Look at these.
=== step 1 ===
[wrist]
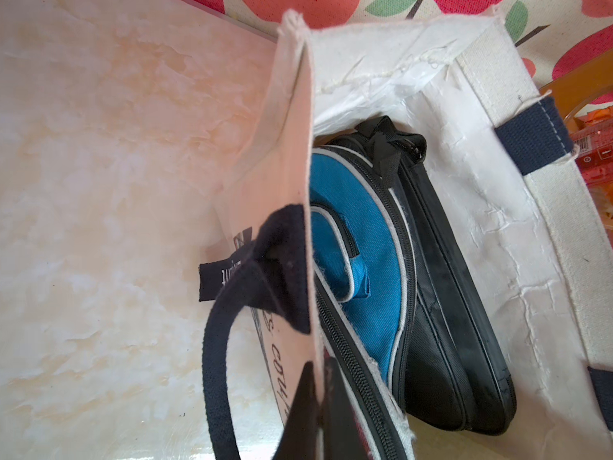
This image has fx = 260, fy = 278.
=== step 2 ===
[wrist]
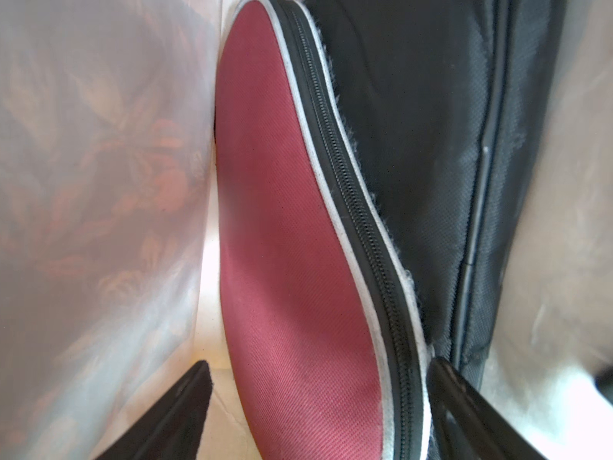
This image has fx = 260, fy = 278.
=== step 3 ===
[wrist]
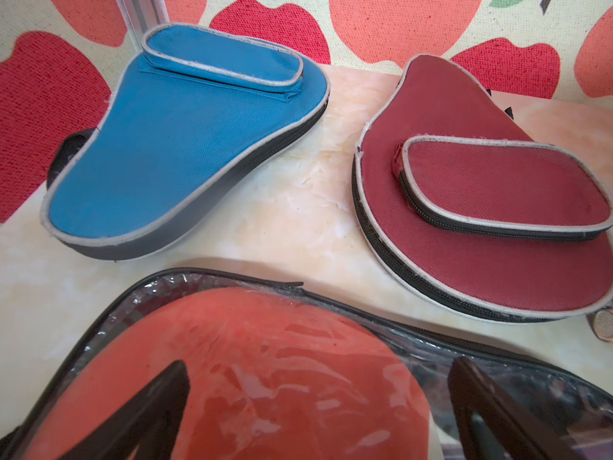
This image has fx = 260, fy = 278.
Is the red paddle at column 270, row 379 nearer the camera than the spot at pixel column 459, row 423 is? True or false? False
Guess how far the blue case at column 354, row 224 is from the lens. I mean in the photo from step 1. Around 172 millimeters
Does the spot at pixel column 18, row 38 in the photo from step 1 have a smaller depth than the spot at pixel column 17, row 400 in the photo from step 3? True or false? False
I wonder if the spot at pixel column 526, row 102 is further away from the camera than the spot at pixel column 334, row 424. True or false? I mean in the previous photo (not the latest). False
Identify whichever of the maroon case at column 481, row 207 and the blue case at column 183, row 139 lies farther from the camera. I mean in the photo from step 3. The blue case
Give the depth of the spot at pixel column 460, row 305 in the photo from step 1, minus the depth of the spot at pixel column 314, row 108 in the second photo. 85 millimeters
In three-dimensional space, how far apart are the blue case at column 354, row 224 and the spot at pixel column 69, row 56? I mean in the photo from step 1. Around 363 millimeters
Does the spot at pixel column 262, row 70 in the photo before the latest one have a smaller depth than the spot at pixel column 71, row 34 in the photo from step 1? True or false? True
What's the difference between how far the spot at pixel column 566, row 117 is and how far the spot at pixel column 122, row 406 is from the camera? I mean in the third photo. Around 249 millimeters
